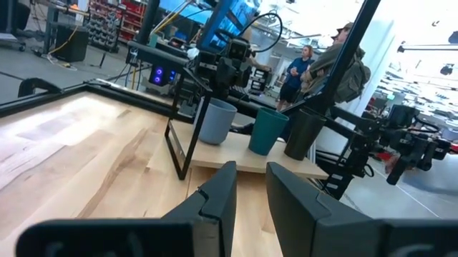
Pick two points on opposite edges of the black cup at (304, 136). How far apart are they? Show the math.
Actual size ≈ 7.4 cm
Endpoints: (291, 130), (314, 141)
Size in pixels = sqrt((314 - 291)^2 + (141 - 130)^2) = 25 px
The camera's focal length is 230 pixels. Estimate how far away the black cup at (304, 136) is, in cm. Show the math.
Distance from the camera = focal length * actual size / size in pixels = 230 * 7.4 / 25 = 68.1 cm
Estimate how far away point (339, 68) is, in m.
0.732
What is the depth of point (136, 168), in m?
0.457
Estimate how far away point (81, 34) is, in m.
3.338
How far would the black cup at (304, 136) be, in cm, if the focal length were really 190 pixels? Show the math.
Distance from the camera = focal length * actual size / size in pixels = 190 * 7.4 / 25 = 56.2 cm
